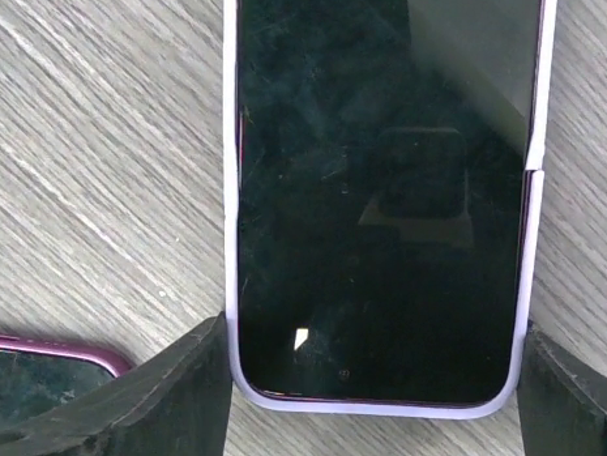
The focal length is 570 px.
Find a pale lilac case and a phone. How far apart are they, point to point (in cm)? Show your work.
Pale lilac case: at (534, 153), depth: about 13.0 cm
Phone: at (388, 48), depth: about 12.6 cm
Offset in the image plane: about 4.1 cm
Depth offset = 13.0 - 12.6 = 0.4 cm
Distance = sqrt(offset in the image plane^2 + depth offset^2) = sqrt(4.1^2 + 0.4^2) = 4.1 cm
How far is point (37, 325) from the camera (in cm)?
15.2
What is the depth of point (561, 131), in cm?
14.6
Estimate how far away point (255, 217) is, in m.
0.133
